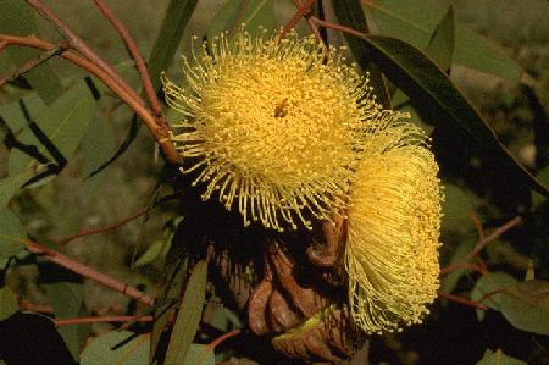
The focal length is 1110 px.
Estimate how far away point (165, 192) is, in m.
0.40
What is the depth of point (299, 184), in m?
0.38
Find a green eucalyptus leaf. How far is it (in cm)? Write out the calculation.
Position in the image: (436, 51)
Edge pixels: (401, 110), (453, 7)
Size in the image = sqrt((453 - 401)^2 + (110 - 7)^2) = 115 px
Physical size: about 4.4 cm
Depth = focal length * physical size / size in the image = 1110 * 4.4 / 115 = 42.5 cm
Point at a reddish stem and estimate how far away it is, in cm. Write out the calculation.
Position in the image: (89, 272)
Edge pixels: (26, 243), (154, 303)
Size in the image = sqrt((154 - 26)^2 + (303 - 243)^2) = 141 px
Physical size: about 5.4 cm
Depth = focal length * physical size / size in the image = 1110 * 5.4 / 141 = 42.5 cm
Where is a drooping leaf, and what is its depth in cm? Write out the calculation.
Position in the image: (55, 130)
Edge pixels: (12, 173), (90, 94)
Size in the image = sqrt((90 - 12)^2 + (173 - 94)^2) = 111 px
Physical size: about 4.5 cm
Depth = focal length * physical size / size in the image = 1110 * 4.5 / 111 = 45.0 cm
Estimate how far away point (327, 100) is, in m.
0.38
